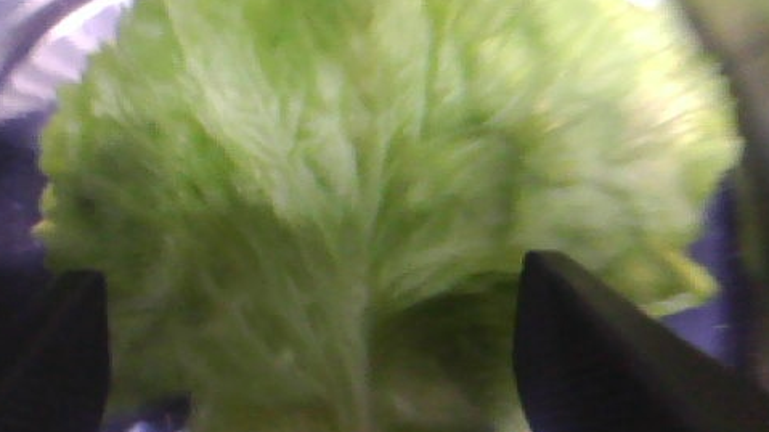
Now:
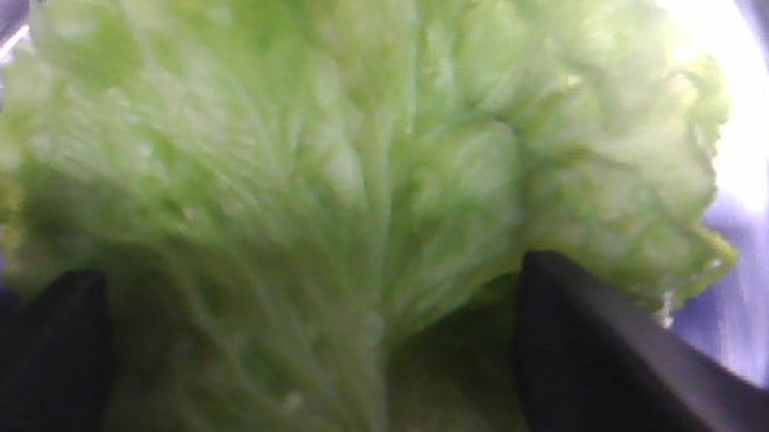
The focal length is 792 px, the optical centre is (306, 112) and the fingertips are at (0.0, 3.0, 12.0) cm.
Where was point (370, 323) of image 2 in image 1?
[356, 292]
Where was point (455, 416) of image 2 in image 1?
[431, 385]
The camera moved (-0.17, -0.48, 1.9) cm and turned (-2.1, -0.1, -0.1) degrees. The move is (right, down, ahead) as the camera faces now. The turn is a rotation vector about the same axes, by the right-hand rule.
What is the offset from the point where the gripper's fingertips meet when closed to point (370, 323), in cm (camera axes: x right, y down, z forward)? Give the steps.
In image 1: (356, 292)
Lens distortion: small
Without the rotation = (356, 292) rotated by (2.1, 0.1, 0.1) degrees = (357, 262)
Shift in y = 262 - 323 = -61 px
Pixels from centre = 262 - 112 = 150 px
Depth = (focal length · move down - pixels from centre · move ahead) / shift = (792 · (-0.48) - 150 · 1.9) / (-61) = (-380.16 - 285) / (-61) = -665.16 / (-61) = 10.9 cm
Right of the camera = (x - centre x) · depth / focal length = (370 - 306) · 10.9 / 792 = 0.9 cm
Down from the camera = (y - centre y) · depth / focal length = (323 - 112) · 10.9 / 792 = 2.9 cm
Offset = (right, down, depth) - fingertips = (0.9, 2.9, 10.9) - (0.0, 3.0, 12.0) = (0.9, -0.1, -1.1) cm
Between the fingers? yes
